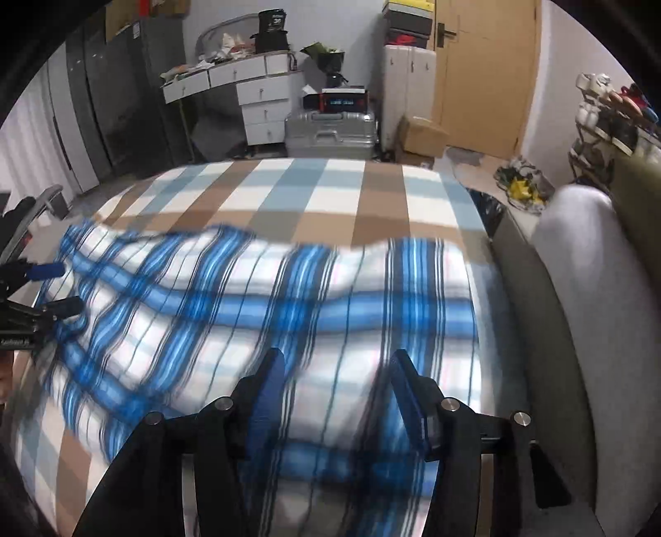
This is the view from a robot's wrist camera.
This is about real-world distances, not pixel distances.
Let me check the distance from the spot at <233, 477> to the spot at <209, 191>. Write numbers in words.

thirty-eight centimetres

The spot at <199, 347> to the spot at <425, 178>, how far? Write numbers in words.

thirty-four centimetres

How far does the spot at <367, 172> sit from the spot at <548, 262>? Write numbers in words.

twenty-seven centimetres

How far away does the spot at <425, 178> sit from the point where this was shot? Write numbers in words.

thirty-three centimetres

